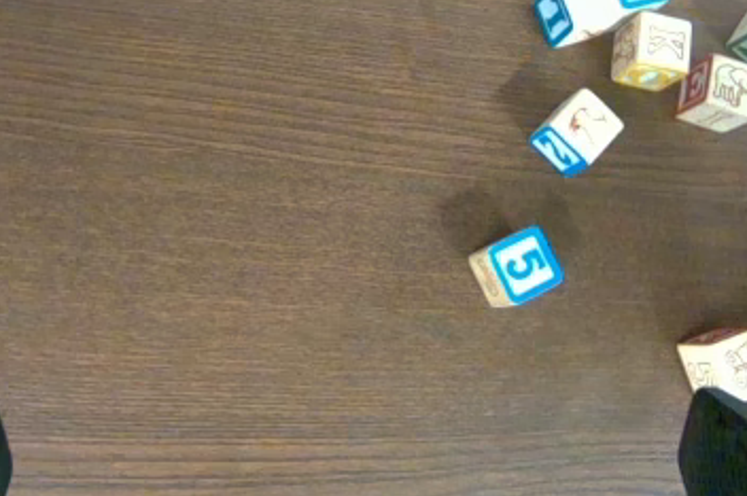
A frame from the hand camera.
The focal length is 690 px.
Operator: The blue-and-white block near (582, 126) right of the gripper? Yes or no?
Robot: yes
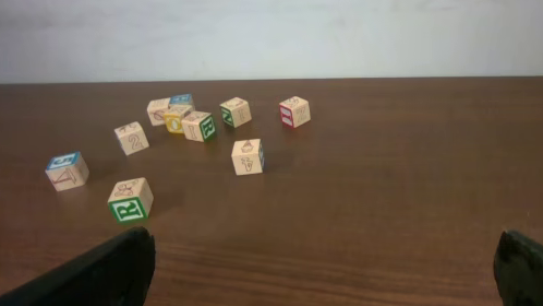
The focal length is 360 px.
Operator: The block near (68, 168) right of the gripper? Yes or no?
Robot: no
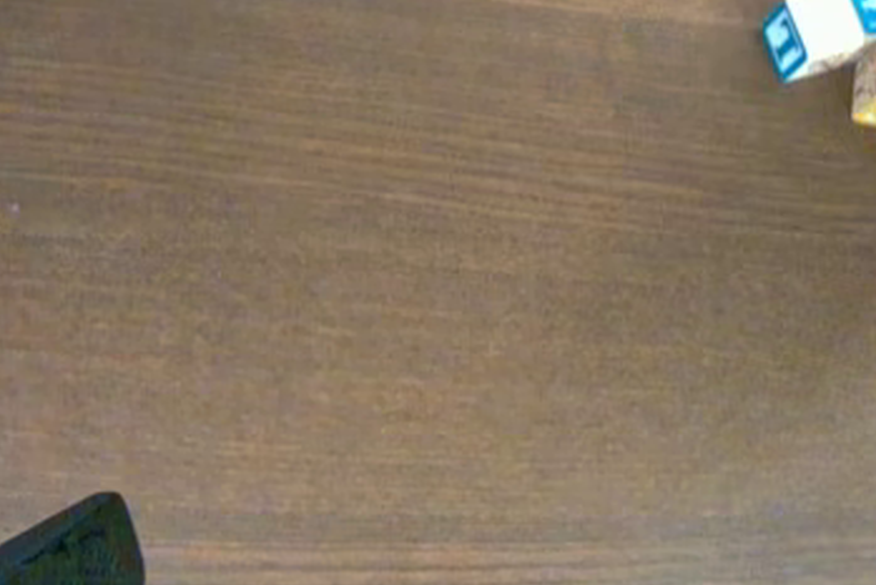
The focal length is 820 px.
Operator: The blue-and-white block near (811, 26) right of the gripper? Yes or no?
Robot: yes
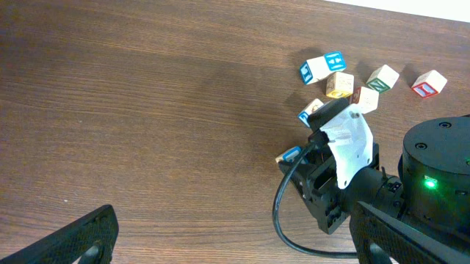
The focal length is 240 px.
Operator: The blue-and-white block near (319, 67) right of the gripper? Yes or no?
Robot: yes
